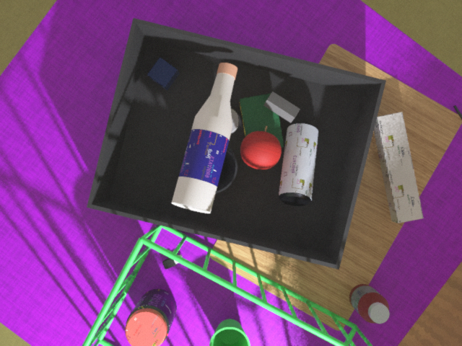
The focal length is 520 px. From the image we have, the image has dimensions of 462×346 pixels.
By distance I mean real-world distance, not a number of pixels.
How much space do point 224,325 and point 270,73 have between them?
17.26 inches

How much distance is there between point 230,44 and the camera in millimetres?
803

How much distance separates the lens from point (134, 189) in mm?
922

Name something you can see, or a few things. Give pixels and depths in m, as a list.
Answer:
- can (298, 164): 0.844 m
- cube (163, 73): 0.883 m

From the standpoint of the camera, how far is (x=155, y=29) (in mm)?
814

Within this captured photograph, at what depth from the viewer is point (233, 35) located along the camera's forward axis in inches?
36.39

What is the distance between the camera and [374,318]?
821 millimetres

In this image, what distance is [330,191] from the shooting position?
922 mm

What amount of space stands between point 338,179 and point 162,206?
31.4 cm

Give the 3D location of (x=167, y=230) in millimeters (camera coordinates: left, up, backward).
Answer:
(111, -101, -919)

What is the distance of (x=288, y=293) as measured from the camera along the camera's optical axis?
918 millimetres

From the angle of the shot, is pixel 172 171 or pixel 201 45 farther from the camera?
pixel 172 171

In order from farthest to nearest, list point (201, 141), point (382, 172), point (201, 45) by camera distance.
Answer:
point (382, 172)
point (201, 45)
point (201, 141)

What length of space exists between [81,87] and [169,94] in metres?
0.157

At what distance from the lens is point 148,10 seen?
924 mm

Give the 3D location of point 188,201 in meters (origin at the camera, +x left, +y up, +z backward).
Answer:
(0.062, -0.041, -0.757)

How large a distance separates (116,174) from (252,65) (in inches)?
11.98

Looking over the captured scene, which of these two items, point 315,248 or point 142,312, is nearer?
point 142,312
